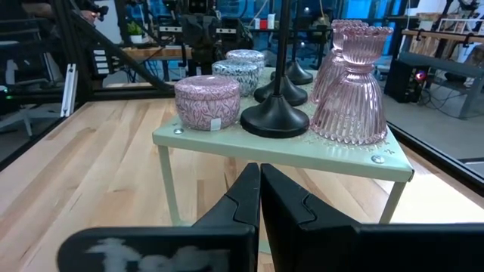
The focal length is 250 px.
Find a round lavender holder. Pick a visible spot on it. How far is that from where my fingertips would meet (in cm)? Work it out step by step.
Where the fingertips would meet: pixel (265, 178), depth ≈ 10.9 cm
Round lavender holder: pixel (207, 97), depth ≈ 21.1 cm
Ahead = object depth - fingertip depth = 21.1 - 10.9 = 10.2 cm
Right of the fingertips ≈ -3.9 cm
Down from the fingertips ≈ -5.2 cm
Straight-line distance = √(ahead² + right² + down²) = √(10.2² + (-3.9)² + (-5.2)²) = 12.1 cm
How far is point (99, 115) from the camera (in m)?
0.61
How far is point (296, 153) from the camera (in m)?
0.20
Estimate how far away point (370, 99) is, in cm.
20.8
